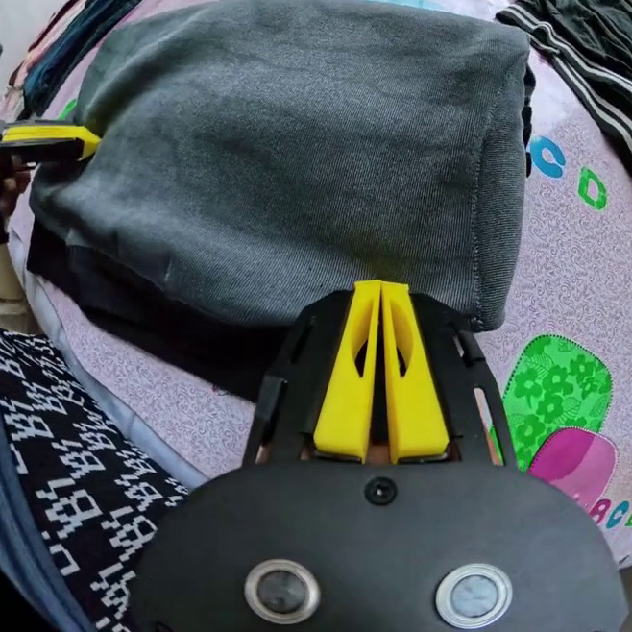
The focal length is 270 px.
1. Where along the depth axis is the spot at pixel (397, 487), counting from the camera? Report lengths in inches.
1.9 inches
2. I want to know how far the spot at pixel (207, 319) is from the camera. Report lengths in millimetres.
240 millimetres
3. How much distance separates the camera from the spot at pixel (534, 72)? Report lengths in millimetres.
173 millimetres
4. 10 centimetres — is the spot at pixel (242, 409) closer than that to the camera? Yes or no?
no
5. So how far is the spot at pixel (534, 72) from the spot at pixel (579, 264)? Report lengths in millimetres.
271 millimetres
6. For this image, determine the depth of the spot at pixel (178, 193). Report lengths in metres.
0.224 metres
